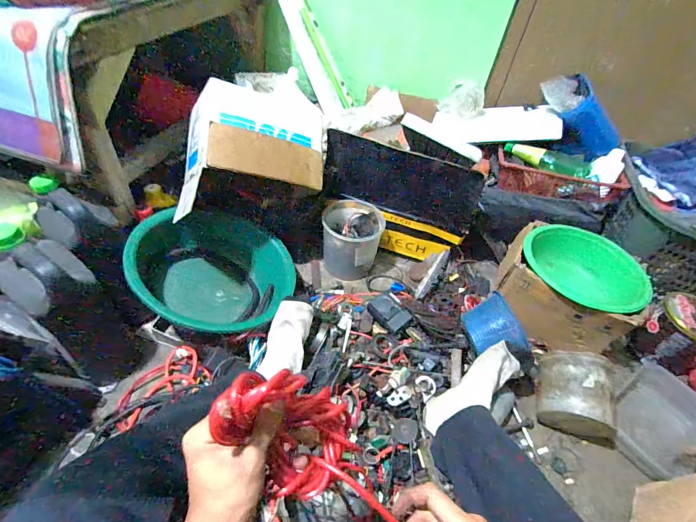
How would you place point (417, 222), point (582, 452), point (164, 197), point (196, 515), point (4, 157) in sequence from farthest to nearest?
point (417, 222) > point (164, 197) > point (582, 452) > point (4, 157) > point (196, 515)

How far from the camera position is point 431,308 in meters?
0.949

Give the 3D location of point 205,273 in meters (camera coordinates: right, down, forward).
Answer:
(-0.356, 0.032, 0.908)

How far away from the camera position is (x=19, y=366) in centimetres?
61.4

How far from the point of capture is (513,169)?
101.9 cm

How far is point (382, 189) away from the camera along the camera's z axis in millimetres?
1026

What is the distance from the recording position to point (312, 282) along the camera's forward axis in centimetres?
100.3

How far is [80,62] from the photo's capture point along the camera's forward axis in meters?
0.616

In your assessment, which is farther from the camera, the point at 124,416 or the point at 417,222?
the point at 417,222

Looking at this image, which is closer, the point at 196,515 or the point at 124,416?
the point at 196,515

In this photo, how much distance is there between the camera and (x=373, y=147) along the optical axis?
988 mm

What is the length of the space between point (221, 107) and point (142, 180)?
0.276m

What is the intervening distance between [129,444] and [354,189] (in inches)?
30.85

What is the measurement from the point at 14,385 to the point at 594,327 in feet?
3.738

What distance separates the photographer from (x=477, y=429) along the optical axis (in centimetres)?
65.4

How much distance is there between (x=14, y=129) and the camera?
0.651m

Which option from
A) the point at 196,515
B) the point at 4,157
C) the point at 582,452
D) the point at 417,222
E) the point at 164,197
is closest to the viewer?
the point at 196,515

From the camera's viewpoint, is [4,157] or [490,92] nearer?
[4,157]

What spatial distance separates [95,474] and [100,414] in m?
0.106

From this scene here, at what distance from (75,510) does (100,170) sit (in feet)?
2.084

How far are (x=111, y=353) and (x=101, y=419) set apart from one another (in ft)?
0.417

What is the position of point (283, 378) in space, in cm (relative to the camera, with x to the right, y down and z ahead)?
(-5.0, 9.2, 28.4)

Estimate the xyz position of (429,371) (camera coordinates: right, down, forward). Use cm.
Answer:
(17.6, 23.8, 78.6)
